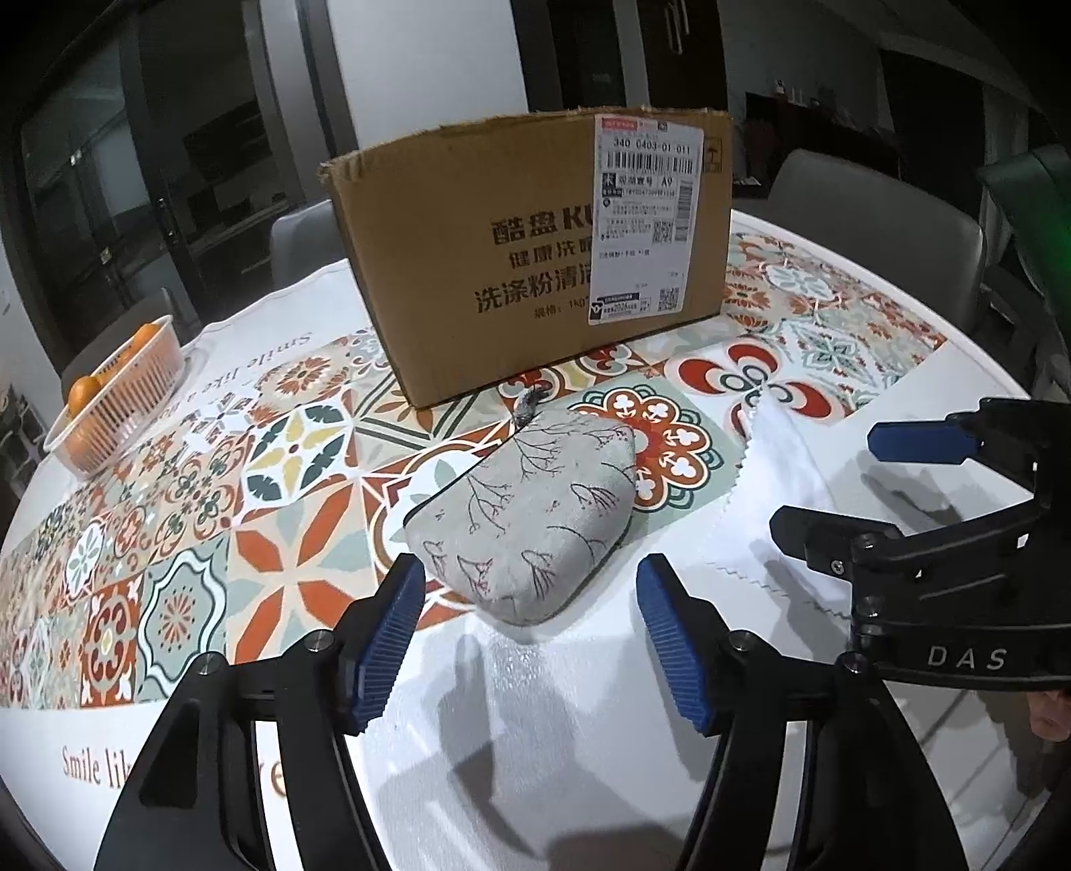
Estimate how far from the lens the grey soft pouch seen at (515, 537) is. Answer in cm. Its depth is about 13.8 centimetres.
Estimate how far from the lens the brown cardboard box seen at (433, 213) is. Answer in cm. Its depth is about 16.0 centimetres.
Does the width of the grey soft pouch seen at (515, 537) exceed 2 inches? yes
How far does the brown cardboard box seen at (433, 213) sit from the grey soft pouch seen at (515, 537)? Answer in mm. Somewhere around 145 millimetres.
